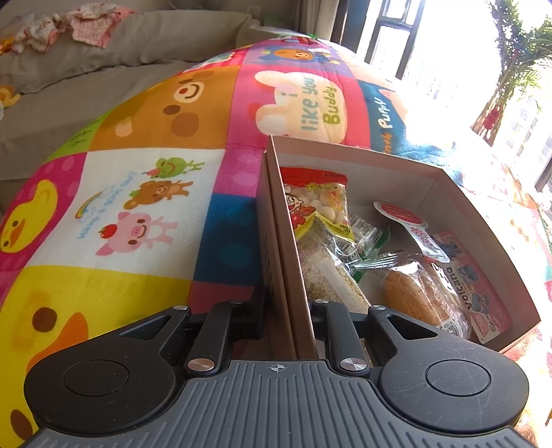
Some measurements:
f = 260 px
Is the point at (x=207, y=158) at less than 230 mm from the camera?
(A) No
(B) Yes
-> (A)
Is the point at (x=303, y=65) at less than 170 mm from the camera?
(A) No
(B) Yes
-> (A)
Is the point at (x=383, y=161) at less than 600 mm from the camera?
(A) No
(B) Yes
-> (B)
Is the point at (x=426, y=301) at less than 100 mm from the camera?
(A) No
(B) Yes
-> (A)
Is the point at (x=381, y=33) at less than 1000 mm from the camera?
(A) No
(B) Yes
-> (A)
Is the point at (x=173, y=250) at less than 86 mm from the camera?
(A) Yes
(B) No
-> (B)
